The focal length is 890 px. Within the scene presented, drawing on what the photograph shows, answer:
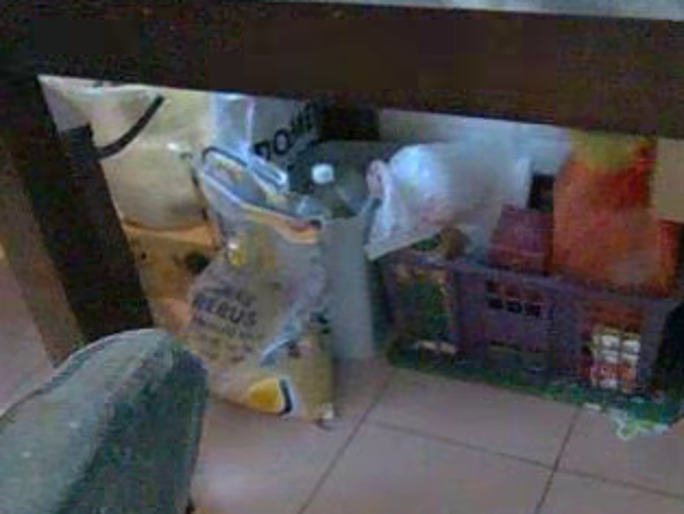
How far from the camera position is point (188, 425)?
3.85 inches

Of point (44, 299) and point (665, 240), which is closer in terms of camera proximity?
point (44, 299)

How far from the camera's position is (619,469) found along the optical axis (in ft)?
3.485

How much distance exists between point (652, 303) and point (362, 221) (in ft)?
1.277

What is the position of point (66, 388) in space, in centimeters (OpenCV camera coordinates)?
(-2.6, 1.2, 8.4)

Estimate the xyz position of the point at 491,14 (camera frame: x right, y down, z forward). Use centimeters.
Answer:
(8.4, -13.5, 49.9)

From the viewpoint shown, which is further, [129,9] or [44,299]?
[44,299]

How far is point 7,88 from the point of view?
0.774 m

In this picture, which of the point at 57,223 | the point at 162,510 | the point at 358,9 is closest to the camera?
the point at 162,510

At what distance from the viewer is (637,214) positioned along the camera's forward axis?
3.418 feet

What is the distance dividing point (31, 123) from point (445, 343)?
0.662 meters

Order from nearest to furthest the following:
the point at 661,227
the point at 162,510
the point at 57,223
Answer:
1. the point at 162,510
2. the point at 57,223
3. the point at 661,227

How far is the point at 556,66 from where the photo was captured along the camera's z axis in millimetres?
498

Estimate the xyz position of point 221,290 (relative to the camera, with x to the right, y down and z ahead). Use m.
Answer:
(-0.157, 0.046, 1.183)

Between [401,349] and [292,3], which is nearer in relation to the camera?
[292,3]

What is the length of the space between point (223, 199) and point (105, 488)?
102.4cm

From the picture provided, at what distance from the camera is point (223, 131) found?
1.257 m

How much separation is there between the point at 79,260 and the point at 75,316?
56mm

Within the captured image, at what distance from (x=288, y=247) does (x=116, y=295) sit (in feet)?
0.765

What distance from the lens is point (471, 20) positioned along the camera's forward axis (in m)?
0.508

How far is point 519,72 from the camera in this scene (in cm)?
51.3

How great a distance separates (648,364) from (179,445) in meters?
1.108

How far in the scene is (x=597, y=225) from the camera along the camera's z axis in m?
1.068
